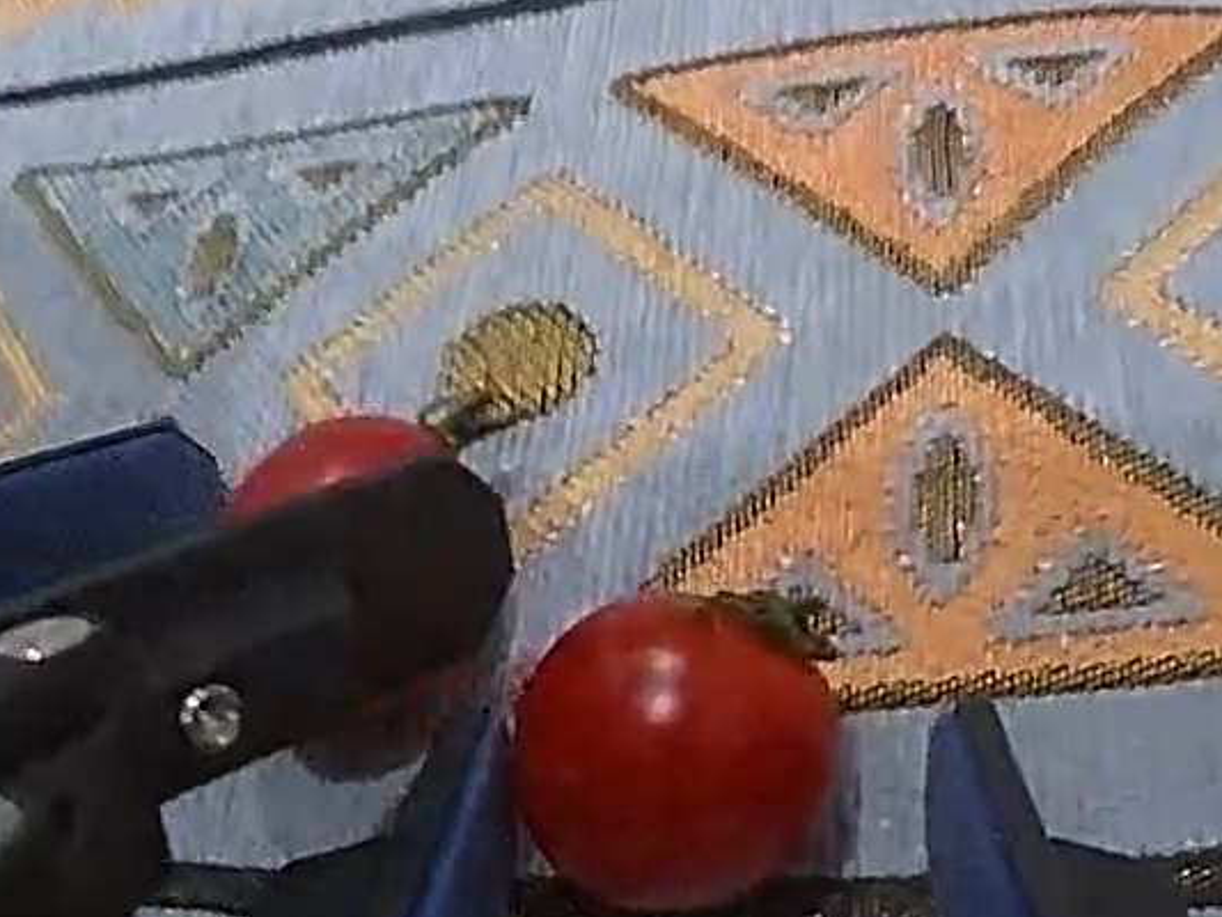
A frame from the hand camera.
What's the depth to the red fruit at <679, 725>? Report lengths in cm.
11.2 cm
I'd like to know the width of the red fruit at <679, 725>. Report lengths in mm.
27 mm
